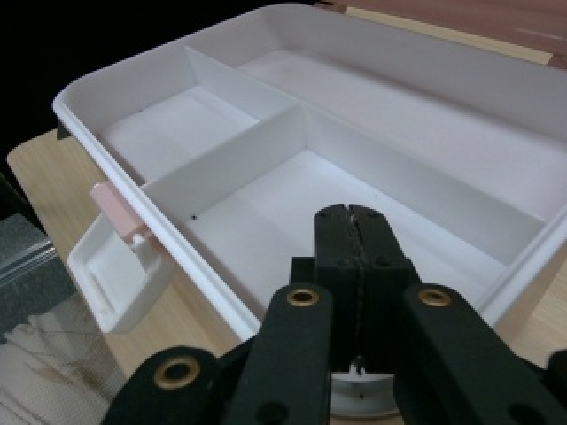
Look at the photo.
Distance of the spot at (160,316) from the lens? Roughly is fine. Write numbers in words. ten inches
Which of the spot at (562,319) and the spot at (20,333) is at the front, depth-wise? the spot at (562,319)
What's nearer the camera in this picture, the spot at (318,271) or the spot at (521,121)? the spot at (318,271)
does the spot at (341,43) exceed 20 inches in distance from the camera no
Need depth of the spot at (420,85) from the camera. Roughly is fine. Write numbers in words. eight inches
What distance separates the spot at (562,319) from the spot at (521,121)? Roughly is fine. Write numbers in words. five inches
